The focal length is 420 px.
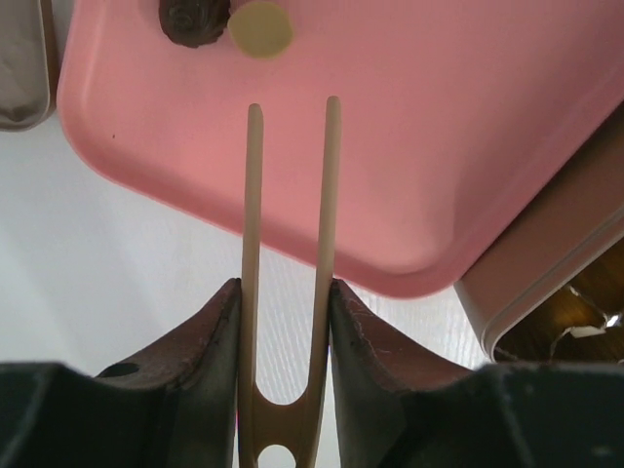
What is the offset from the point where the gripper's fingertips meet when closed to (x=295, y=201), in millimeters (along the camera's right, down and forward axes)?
(1, -36, 73)

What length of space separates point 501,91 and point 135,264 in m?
0.215

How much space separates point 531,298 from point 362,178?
0.095m

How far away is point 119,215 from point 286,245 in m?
0.094

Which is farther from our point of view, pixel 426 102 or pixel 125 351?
pixel 125 351

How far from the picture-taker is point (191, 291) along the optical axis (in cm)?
25.6

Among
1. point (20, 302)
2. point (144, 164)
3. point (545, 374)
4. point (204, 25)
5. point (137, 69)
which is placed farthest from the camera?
point (20, 302)

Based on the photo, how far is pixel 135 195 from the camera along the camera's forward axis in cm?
22.0

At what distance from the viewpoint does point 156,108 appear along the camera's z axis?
19.4 cm

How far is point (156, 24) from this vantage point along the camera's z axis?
17.5 cm

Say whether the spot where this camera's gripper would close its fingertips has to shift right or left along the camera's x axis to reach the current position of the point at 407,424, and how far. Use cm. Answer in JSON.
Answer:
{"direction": "right", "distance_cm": 2.1}

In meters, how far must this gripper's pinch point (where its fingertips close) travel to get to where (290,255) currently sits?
0.079

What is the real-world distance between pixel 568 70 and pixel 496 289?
0.103 m

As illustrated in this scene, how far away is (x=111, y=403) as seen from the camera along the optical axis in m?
0.041

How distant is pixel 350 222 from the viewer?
230mm

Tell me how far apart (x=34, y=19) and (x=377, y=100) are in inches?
6.06

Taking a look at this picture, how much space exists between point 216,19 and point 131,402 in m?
0.162

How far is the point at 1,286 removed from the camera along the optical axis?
0.830 ft

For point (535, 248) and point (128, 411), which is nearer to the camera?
point (128, 411)

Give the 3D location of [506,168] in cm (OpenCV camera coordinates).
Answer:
(9.7, -3.3, 21.3)

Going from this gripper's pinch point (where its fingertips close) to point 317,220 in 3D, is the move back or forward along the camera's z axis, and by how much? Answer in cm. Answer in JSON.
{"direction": "forward", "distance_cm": 8.0}

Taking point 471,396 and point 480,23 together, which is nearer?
point 471,396

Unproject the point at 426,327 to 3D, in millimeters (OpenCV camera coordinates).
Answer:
(74, 60, 274)

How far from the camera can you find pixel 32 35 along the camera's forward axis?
0.576ft

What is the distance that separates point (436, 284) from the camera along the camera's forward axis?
0.790ft

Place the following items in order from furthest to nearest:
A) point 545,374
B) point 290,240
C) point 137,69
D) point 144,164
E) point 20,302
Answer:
point 20,302 > point 290,240 > point 144,164 > point 137,69 > point 545,374

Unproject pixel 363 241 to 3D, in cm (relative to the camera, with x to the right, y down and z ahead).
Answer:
(2.8, 0.4, 23.6)
